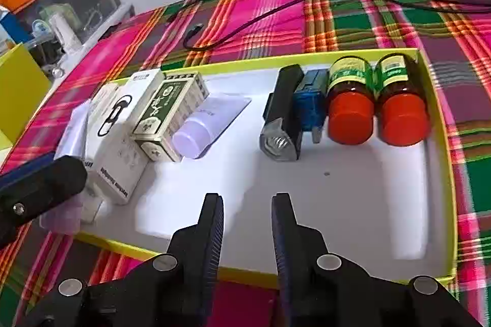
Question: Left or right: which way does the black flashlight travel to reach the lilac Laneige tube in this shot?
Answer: Left

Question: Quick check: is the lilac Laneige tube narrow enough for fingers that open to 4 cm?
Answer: Yes

